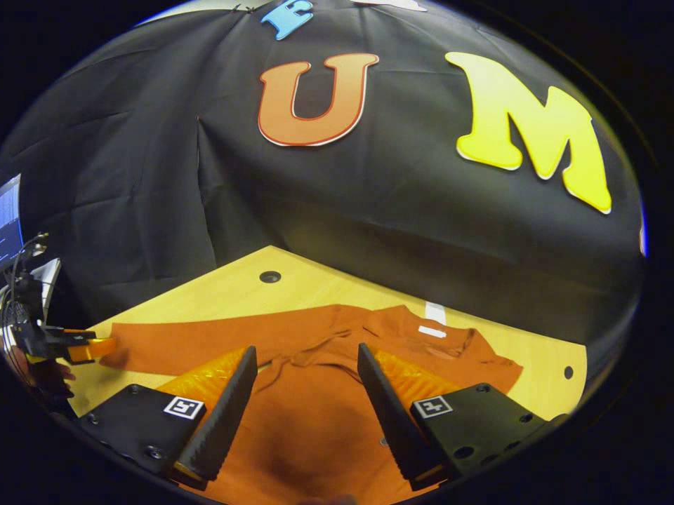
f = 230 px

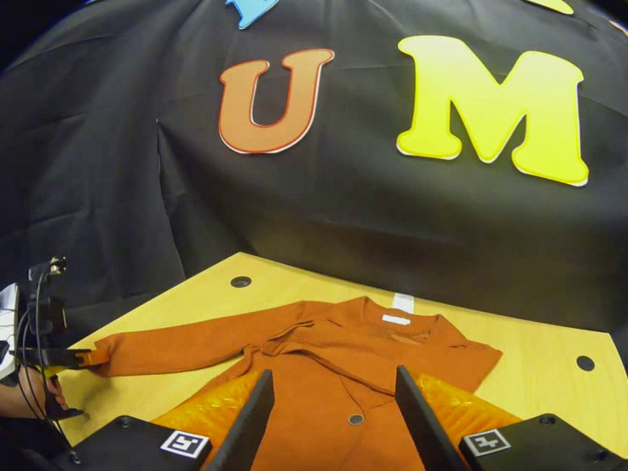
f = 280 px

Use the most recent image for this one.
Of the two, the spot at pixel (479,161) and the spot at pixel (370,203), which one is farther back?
the spot at pixel (370,203)
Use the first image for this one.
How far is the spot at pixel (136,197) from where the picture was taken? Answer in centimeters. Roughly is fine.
approximately 53 centimeters
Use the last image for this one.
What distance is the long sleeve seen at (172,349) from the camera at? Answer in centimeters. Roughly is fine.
approximately 42 centimeters
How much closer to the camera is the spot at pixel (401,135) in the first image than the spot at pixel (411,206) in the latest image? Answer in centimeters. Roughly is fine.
14 centimeters
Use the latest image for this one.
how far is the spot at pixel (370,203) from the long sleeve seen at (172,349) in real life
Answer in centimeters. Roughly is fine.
approximately 50 centimeters
